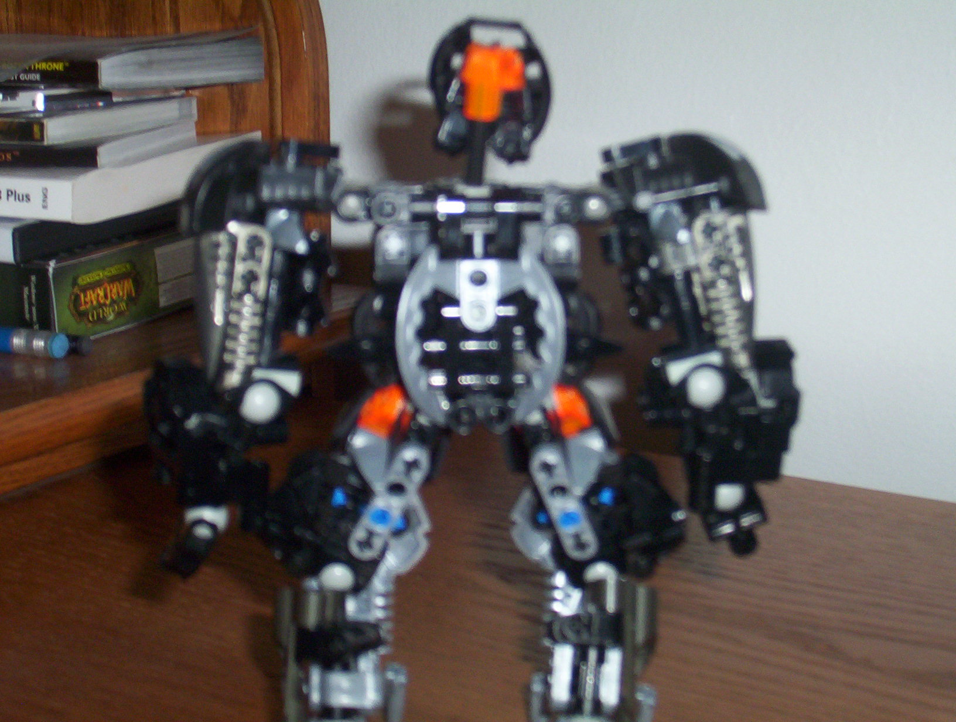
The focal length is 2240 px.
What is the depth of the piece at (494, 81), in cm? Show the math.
Edge pixels: (492, 45), (492, 122)
Physical span ≈ 1.9 cm
Span in pixels = 122 - 45 = 77 px
Distance from the camera = focal length · physical span / span in pixels = 2240 · 1.9 / 77 = 55.3 cm
